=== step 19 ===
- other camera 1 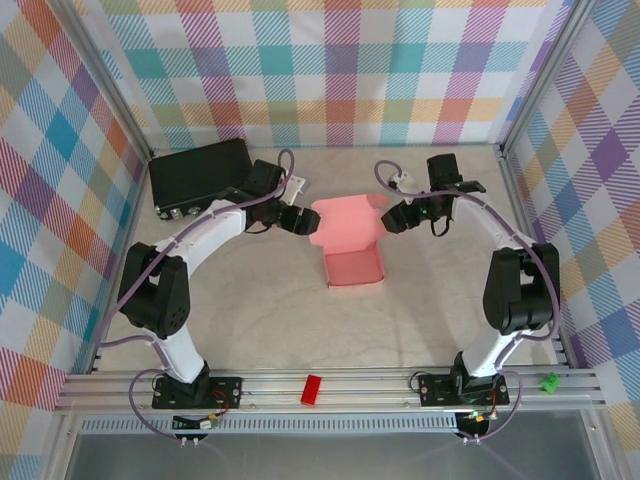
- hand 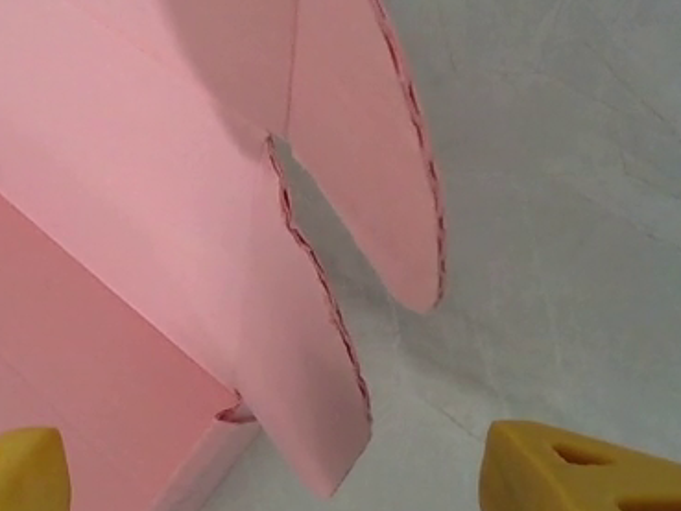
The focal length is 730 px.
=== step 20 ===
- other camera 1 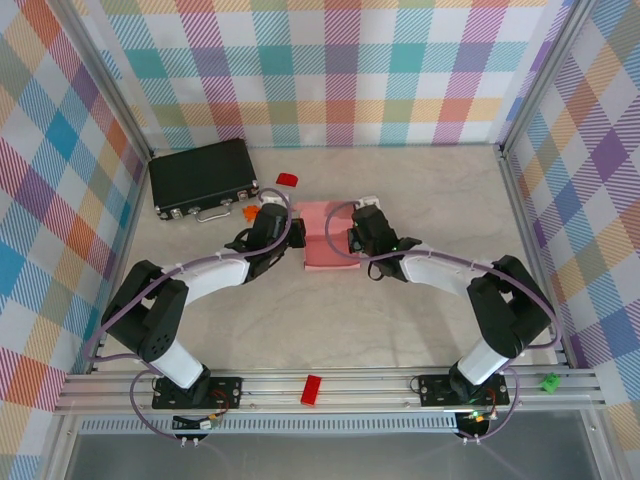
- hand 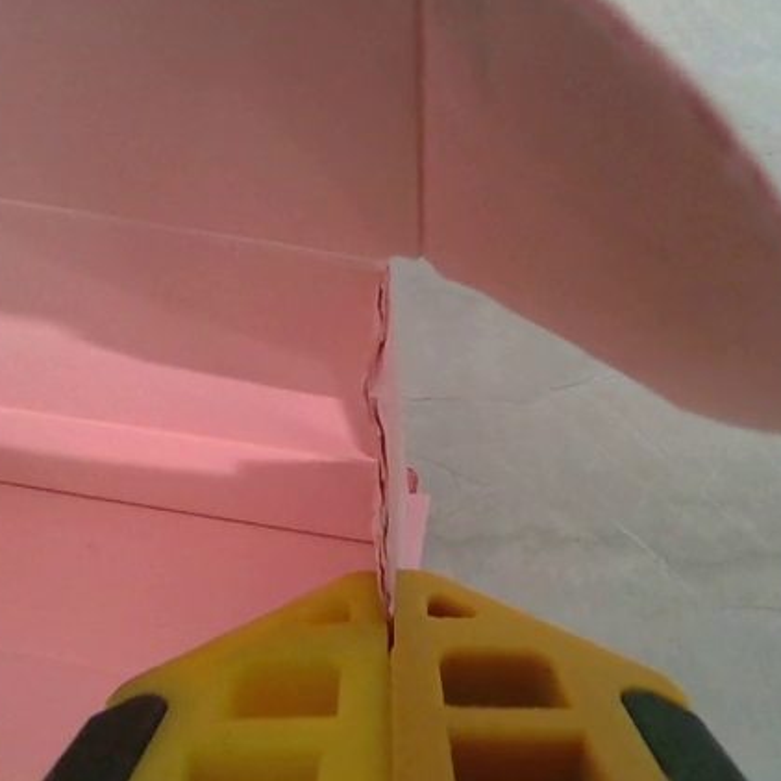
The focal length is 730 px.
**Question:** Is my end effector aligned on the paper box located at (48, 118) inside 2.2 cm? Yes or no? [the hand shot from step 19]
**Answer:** No

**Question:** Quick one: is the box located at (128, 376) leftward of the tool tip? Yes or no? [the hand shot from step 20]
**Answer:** Yes

